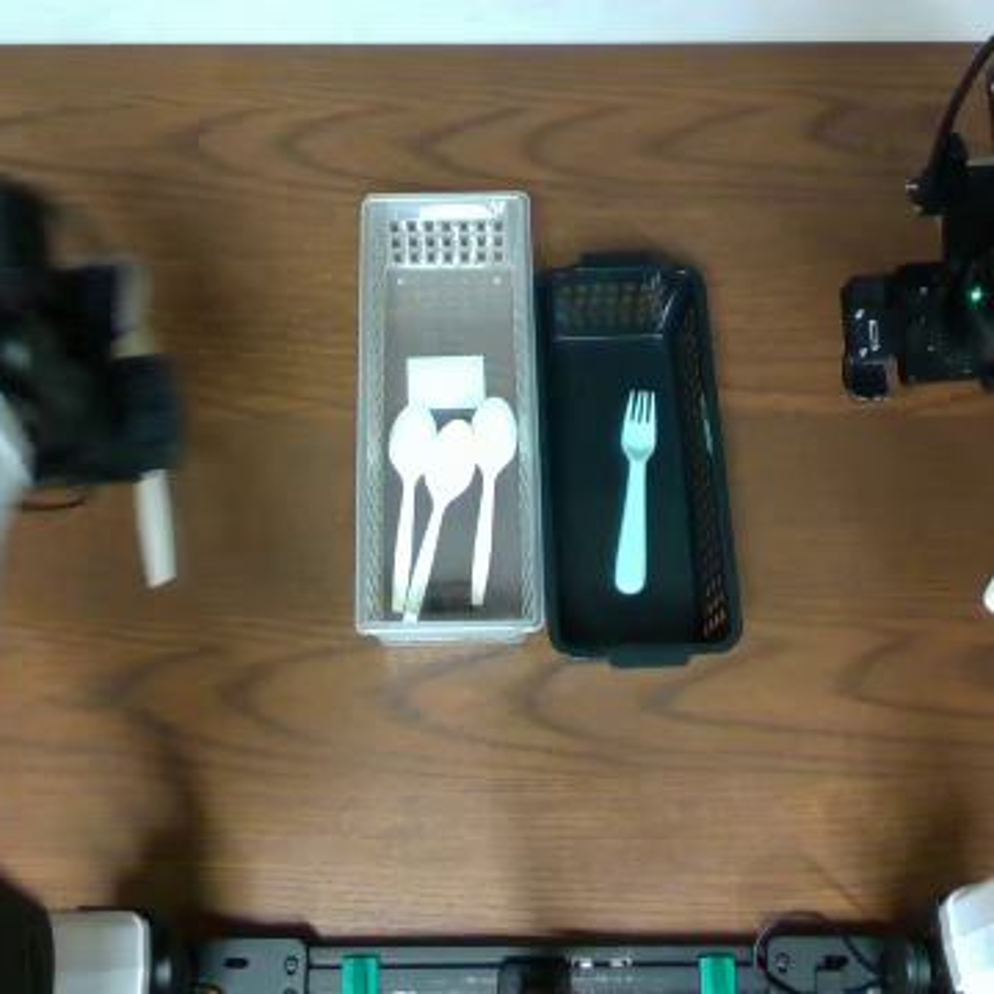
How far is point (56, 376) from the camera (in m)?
0.574
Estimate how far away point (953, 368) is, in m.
0.661
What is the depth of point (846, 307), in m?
0.691
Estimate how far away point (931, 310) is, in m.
0.666
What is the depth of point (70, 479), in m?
0.703
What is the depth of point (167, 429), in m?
0.690
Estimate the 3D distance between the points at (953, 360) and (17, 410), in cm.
46.5
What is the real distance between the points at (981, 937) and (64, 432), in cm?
53.3
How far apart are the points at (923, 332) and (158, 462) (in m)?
0.415
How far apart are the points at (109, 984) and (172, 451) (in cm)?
27.8
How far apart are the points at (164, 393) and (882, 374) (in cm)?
39.3
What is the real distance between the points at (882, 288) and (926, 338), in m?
0.043
